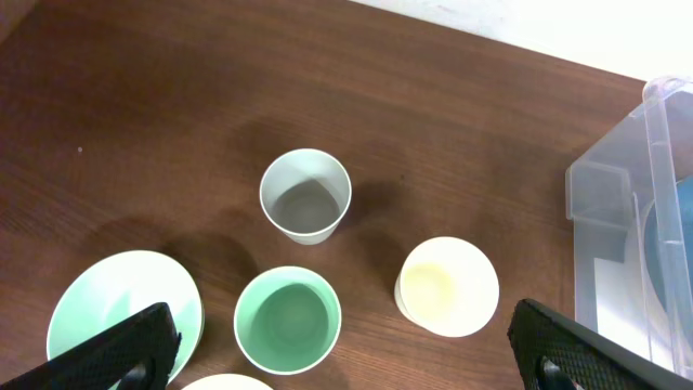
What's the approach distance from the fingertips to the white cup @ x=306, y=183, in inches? 10.1in
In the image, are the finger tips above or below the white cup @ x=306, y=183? Below
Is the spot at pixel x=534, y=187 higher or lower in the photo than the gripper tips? Higher
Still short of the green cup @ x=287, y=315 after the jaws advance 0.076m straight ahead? Yep
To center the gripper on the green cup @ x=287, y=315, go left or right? Left
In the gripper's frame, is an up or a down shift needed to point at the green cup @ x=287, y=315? Down
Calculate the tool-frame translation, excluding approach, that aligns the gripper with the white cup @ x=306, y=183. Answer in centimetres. Left by 4.1cm and down by 7.4cm
